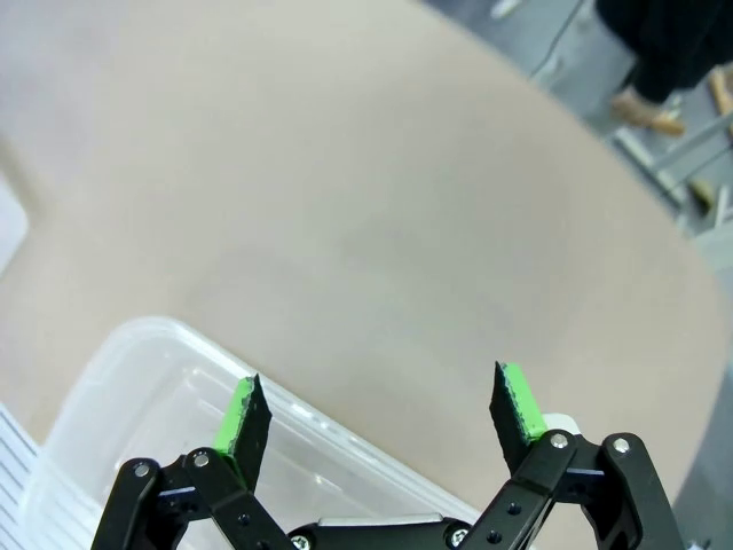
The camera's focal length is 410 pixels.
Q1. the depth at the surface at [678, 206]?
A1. Roughly 1594 mm.

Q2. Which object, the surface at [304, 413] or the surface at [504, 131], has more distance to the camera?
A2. Probably the surface at [504, 131].

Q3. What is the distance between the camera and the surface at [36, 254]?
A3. Roughly 286 mm.

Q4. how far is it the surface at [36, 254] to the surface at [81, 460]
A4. About 182 mm, straight-line.

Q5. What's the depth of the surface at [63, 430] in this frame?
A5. The surface at [63, 430] sits about 264 mm away.

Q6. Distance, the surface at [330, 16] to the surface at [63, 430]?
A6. That's roughly 477 mm.

